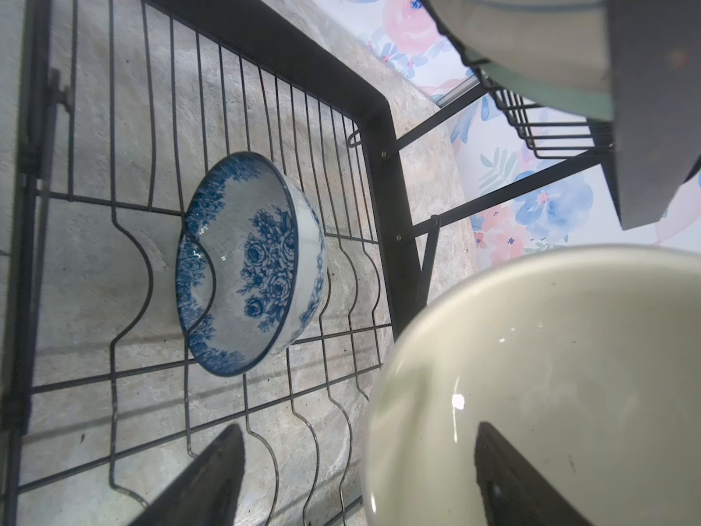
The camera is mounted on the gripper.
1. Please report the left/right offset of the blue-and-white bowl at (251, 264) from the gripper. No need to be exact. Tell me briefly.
0.08 metres to the left, approximately.
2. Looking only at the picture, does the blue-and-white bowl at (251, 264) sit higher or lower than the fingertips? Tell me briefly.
The blue-and-white bowl at (251, 264) is higher in the picture.
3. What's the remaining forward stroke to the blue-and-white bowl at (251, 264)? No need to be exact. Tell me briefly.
Close to 0.13 metres.
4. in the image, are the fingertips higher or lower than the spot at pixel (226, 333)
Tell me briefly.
In the image, the fingertips appear lower than the spot at pixel (226, 333).
